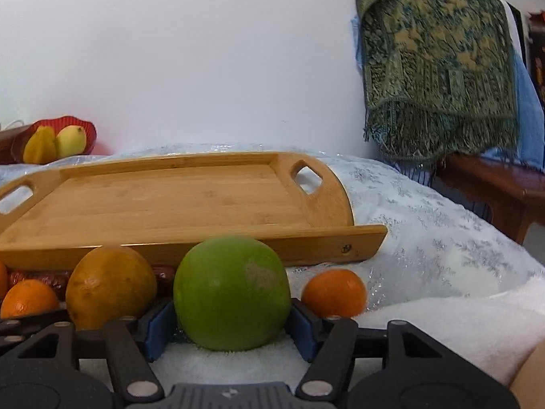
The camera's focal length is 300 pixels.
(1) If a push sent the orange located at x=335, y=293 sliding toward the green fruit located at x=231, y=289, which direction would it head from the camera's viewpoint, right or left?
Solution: left
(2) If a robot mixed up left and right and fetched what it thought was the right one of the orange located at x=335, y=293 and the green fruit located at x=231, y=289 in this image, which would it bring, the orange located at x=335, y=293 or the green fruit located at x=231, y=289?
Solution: the green fruit
